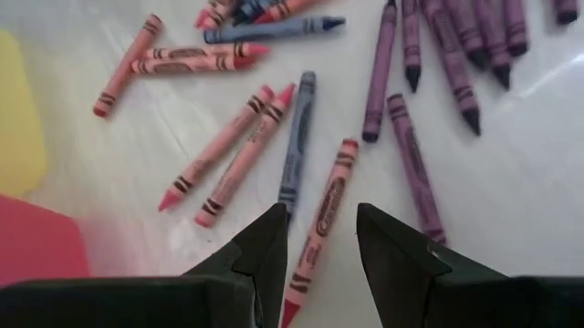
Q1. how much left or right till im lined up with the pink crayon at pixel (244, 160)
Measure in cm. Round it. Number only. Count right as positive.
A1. -4

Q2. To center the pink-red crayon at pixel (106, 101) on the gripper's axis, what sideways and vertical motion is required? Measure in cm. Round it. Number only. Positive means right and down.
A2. (-14, -3)

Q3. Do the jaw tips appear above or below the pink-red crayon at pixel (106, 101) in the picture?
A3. below

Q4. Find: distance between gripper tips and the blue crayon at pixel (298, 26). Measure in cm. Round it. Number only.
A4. 13

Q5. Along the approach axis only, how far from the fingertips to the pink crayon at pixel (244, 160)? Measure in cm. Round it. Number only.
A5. 5

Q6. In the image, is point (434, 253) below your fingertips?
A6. yes

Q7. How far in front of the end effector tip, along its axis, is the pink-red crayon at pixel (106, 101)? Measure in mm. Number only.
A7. 113

